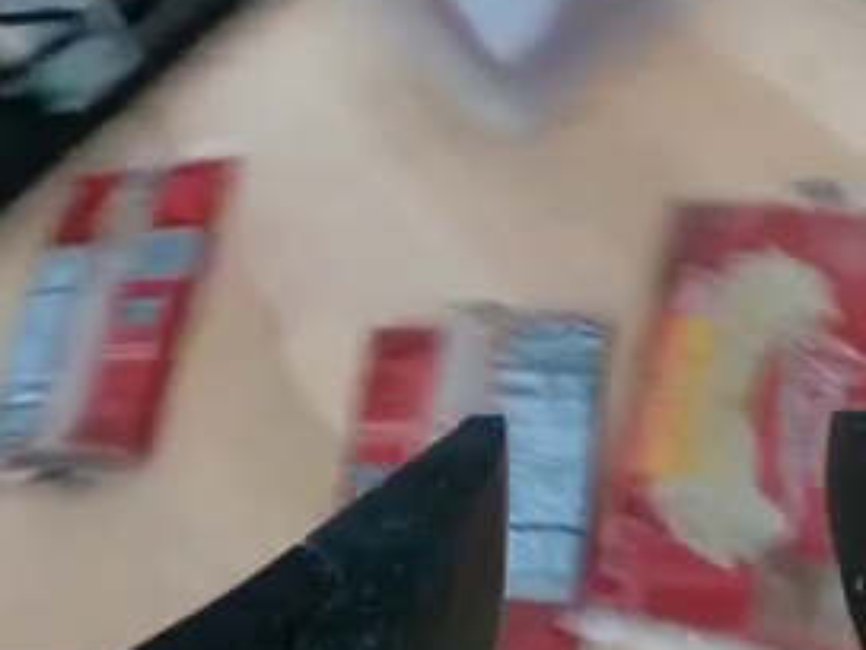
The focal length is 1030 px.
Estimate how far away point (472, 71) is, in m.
0.421
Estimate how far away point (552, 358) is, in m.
0.401
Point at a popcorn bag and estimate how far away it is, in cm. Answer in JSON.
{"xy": [791, 336], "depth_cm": 36.8}
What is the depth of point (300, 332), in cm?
46.4
